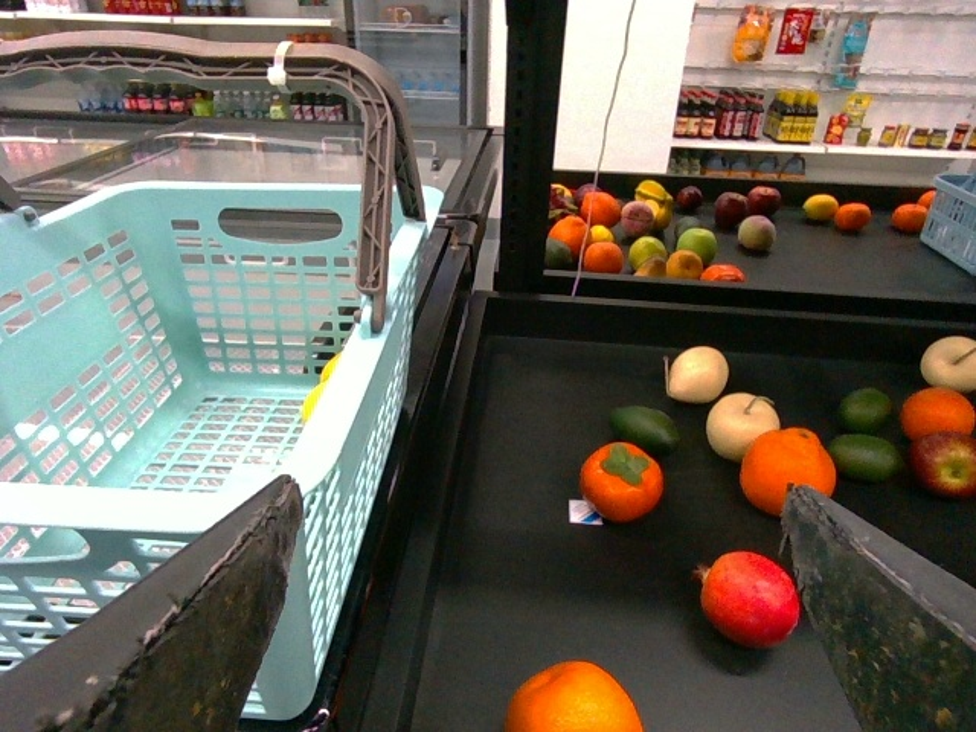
How far is the large orange fruit at x=571, y=697 beyond where the jaws currently end, along the gripper axis? Spell it out.
seventeen centimetres
In the wrist view, how should the gripper be shifted to sit in line with the large orange fruit at x=571, y=697? Spell it out.
five centimetres right; thirty-two centimetres down
